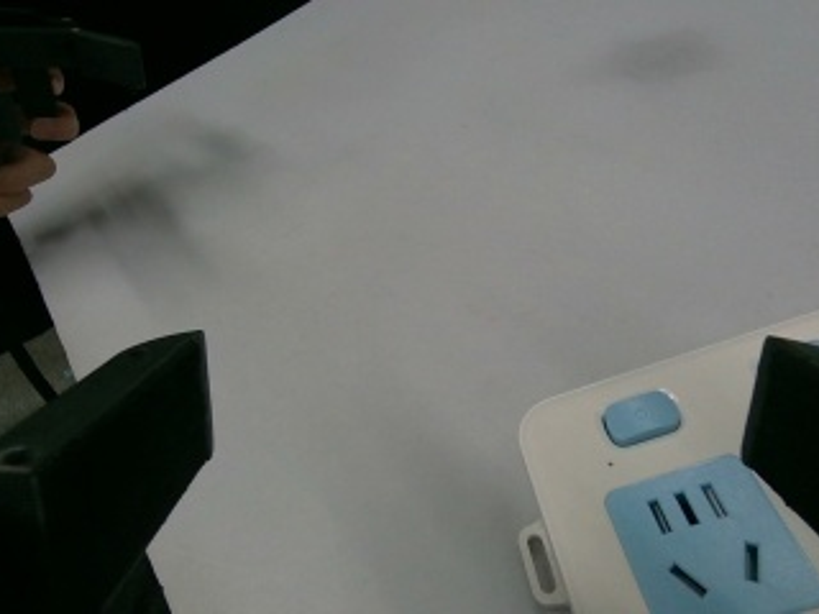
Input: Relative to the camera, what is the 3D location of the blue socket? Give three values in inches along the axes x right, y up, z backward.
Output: 2.6, -2.0, -4.8
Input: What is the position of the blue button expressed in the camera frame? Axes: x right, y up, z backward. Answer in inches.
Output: 2.3, -1.1, -5.7
